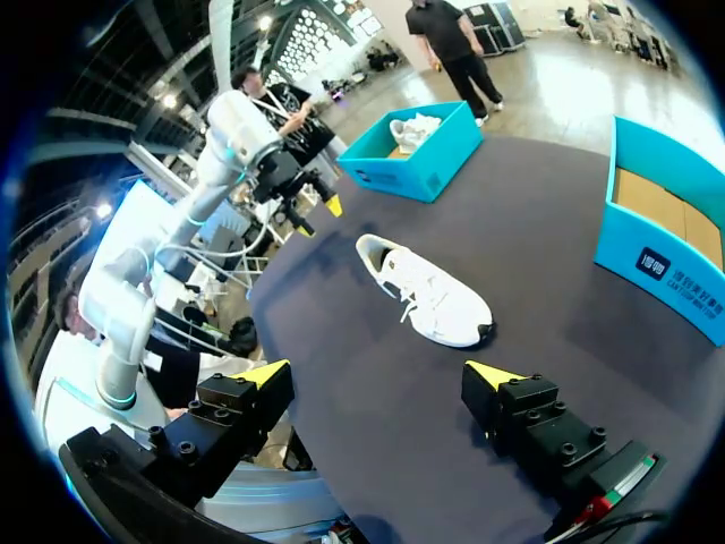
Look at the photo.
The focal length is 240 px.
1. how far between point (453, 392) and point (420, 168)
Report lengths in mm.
Estimated: 471 millimetres.
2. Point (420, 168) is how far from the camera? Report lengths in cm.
Estimated at 50.7 centimetres.
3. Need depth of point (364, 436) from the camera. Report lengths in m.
Depth: 0.373 metres.
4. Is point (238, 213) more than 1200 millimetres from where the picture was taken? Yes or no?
Yes
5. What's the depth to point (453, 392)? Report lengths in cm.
33.7 centimetres, roughly.
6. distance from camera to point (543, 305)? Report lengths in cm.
31.6 centimetres.
